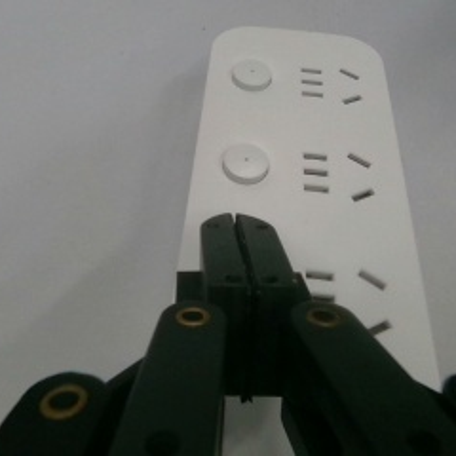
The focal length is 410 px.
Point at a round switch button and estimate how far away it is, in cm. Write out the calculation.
Position in the image: (246, 164)
Opposite edges: (223, 163), (268, 163)
Size in pixels = 268 - 223 = 45 px
Real size: about 1.4 cm
Depth = focal length * real size / size in pixels = 410 * 1.4 / 45 = 12.8 cm
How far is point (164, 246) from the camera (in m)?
0.149
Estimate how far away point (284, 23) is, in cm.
21.7
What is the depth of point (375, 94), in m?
0.148
